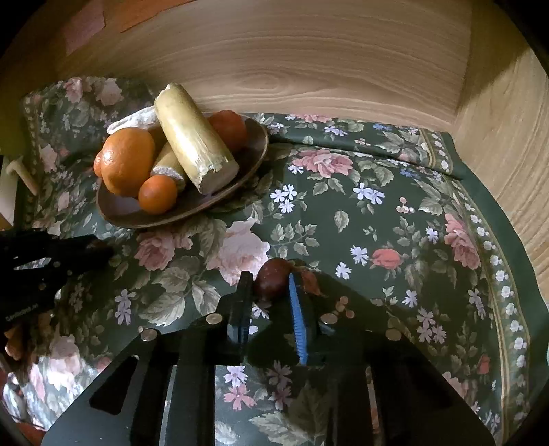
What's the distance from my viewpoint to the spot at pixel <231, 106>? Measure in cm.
28 cm
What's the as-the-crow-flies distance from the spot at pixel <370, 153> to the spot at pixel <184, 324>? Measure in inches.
9 in
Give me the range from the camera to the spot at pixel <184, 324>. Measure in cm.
11 cm
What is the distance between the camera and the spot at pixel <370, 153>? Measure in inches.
8 in
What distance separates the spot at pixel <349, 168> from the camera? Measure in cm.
19 cm
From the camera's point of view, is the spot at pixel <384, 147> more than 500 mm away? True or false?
false
